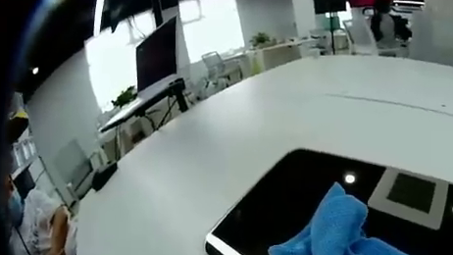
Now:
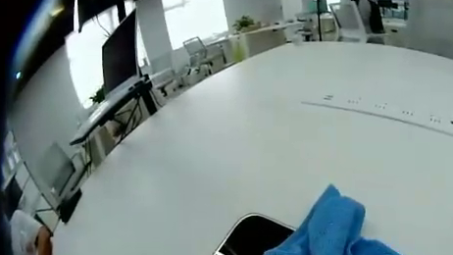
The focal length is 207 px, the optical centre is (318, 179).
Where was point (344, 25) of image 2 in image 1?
[357, 40]
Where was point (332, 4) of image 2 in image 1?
[345, 21]
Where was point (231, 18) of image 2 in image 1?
[247, 34]
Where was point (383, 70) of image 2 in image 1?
[392, 75]
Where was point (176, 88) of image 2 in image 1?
[194, 101]
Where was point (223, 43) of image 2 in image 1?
[240, 59]
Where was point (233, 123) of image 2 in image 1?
[274, 109]
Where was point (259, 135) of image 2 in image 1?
[298, 115]
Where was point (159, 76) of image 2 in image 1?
hidden
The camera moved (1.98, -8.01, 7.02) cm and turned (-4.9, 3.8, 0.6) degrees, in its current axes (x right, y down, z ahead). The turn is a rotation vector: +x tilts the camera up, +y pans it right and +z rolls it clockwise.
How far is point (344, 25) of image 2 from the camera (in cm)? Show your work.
Match in image 1: (357, 40)
Lens distortion: too large to triangulate
Estimated depth: about 153.8 cm
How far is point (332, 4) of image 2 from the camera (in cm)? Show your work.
Match in image 1: (345, 21)
Lens distortion: too large to triangulate
Estimated depth: about 138.1 cm
